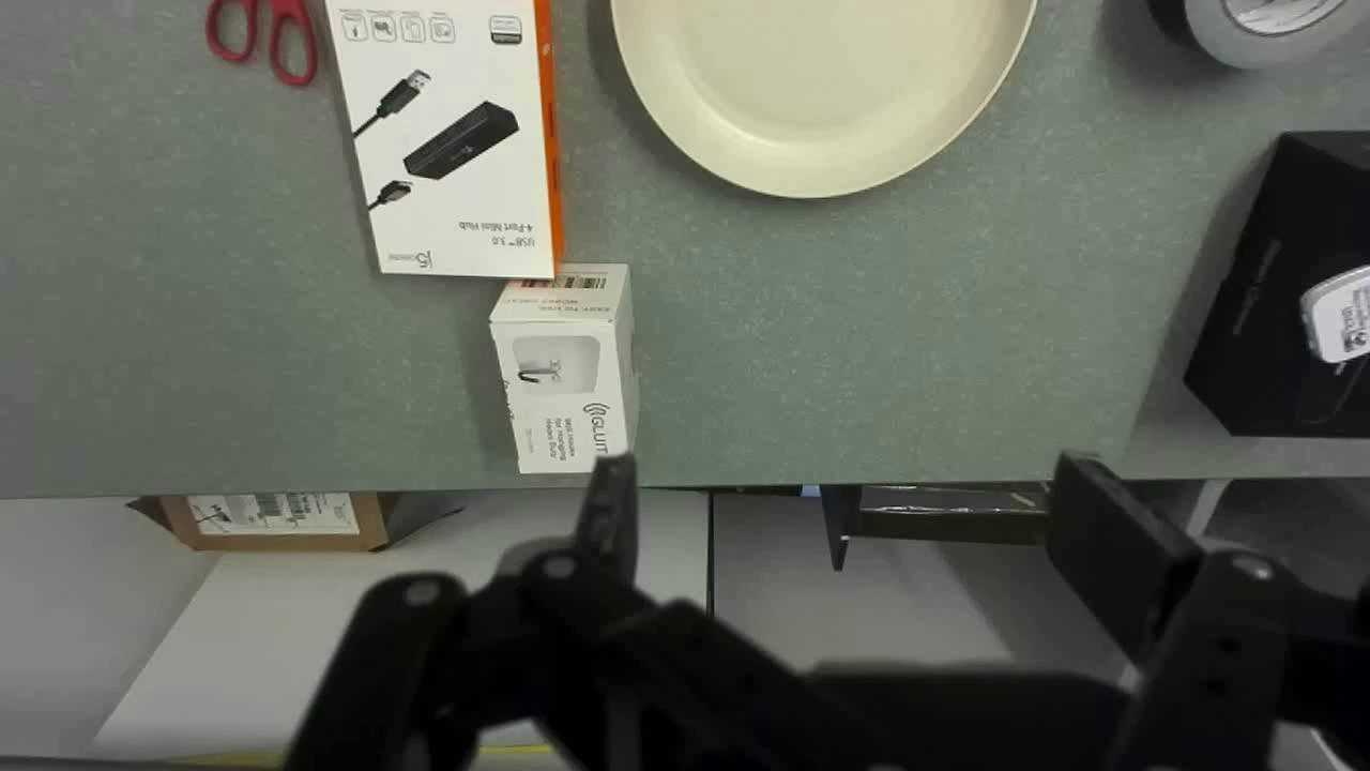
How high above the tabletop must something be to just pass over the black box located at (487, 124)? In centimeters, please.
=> 4.1 centimetres
